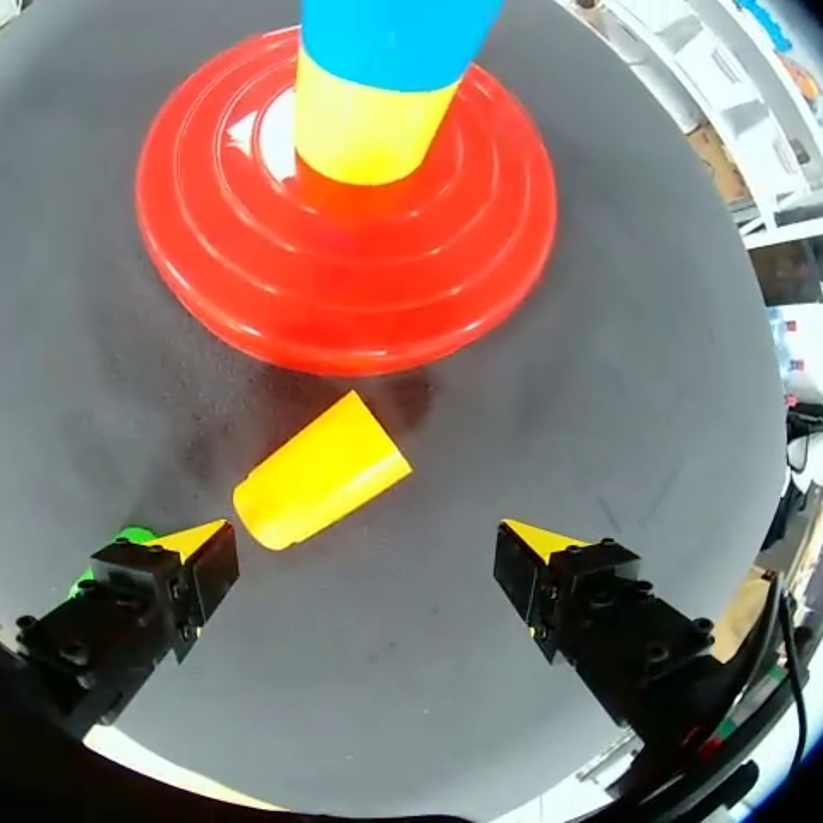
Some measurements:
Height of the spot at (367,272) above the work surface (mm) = 23
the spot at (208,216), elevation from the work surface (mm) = 24
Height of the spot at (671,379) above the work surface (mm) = 0
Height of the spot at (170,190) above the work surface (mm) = 24
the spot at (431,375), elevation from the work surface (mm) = 0
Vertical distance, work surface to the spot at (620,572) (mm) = 83
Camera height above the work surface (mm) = 131
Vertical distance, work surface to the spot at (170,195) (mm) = 24
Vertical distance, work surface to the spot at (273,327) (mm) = 22
